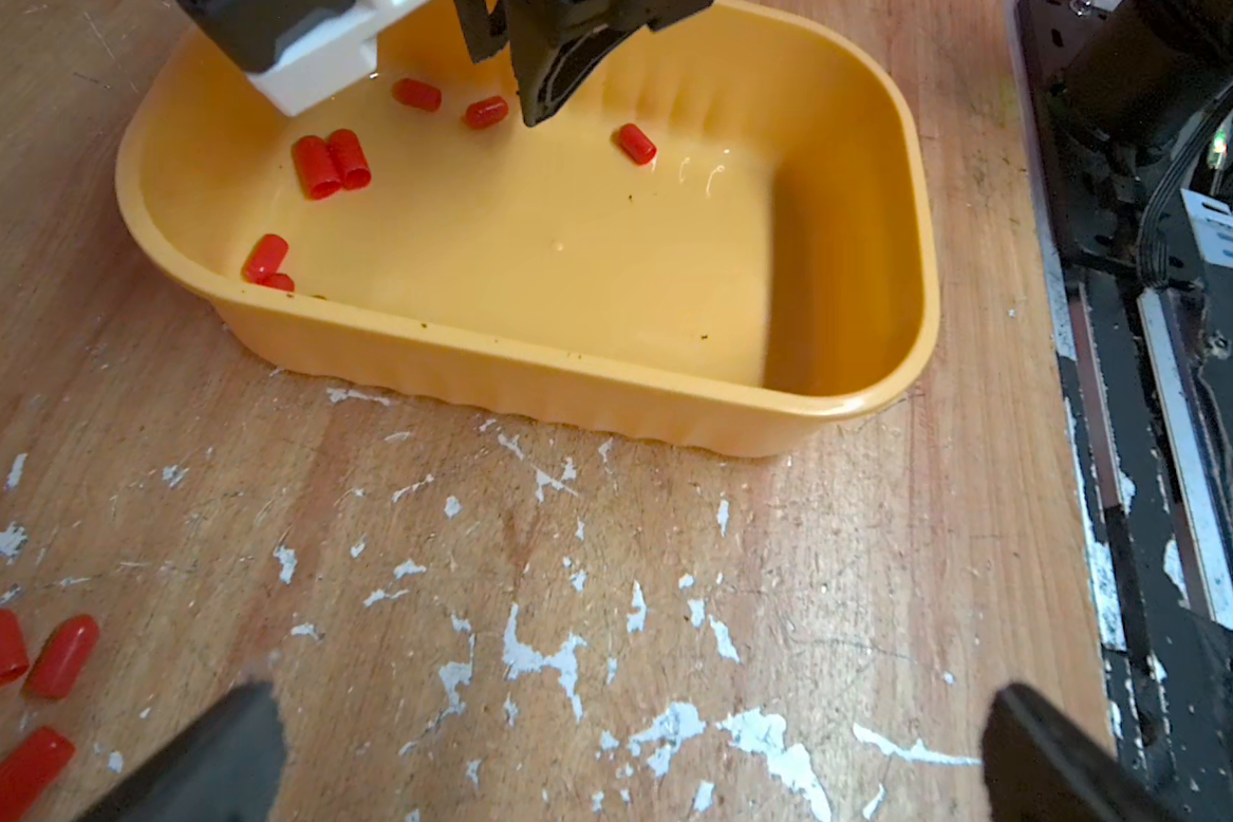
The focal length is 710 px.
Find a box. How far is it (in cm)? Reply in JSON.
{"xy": [585, 380], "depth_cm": 19.6}
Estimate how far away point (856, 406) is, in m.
0.197
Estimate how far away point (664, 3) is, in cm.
19.2
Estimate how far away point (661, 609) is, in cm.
22.5
